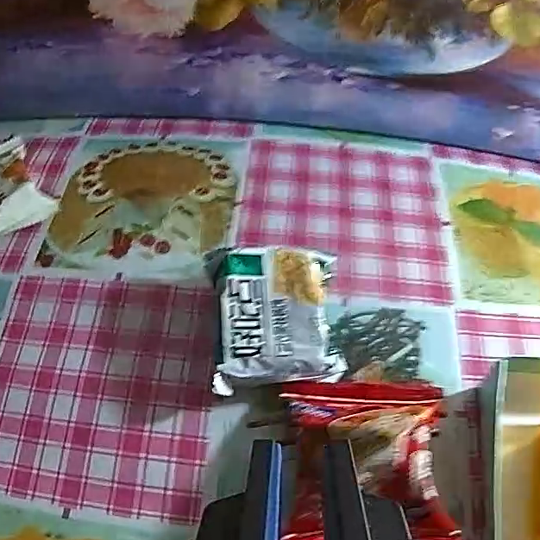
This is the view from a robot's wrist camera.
Setting something down next to the green-and-white packet @ (271,323) but not between the red snack packet @ (382,442) and the green-and-white packet @ (271,323), which side of the green-and-white packet @ (271,323) should it go, left or right?
left
Suppose the camera faces due south. Is the red snack packet @ (382,442) on the east or west side of the green-and-white packet @ (271,323)?
west
